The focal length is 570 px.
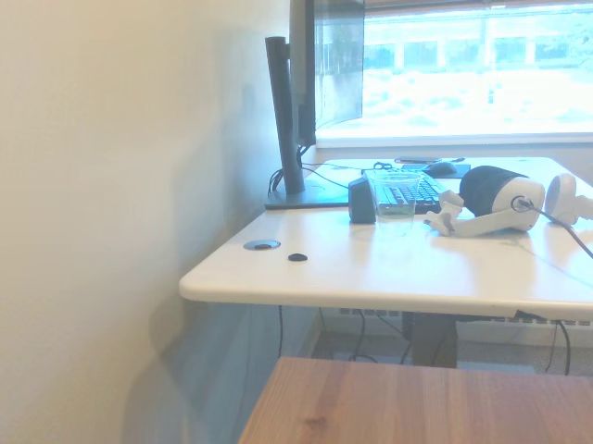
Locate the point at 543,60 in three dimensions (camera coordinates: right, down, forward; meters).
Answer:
(1.048, -0.696, 2.426)

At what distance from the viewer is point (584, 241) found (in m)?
1.004

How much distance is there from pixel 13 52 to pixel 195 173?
0.534 m

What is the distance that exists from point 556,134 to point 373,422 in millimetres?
2270

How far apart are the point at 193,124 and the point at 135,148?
245mm

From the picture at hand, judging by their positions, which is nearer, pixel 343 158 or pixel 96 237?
pixel 96 237

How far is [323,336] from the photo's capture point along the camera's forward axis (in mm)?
2373

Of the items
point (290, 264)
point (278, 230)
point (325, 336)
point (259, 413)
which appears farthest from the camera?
point (325, 336)

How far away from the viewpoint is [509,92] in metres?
2.504

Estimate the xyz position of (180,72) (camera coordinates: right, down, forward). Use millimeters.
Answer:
(-217, -290, 1085)

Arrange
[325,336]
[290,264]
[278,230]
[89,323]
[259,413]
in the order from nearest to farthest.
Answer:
[259,413]
[89,323]
[290,264]
[278,230]
[325,336]

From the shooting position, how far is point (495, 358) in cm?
214.5

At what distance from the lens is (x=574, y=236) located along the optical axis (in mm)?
979

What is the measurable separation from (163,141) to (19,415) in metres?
0.520

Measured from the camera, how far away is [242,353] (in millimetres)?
1484

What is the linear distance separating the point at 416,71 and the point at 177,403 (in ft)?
6.410

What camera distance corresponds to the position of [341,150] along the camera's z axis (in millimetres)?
2708

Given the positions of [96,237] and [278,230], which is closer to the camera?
[96,237]

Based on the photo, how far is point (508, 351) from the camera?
218.5 cm

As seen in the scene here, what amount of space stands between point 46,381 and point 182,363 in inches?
16.35

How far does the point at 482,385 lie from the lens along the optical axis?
575 mm

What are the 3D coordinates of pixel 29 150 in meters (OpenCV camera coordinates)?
(-0.313, -0.088, 0.679)

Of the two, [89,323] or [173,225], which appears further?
[173,225]
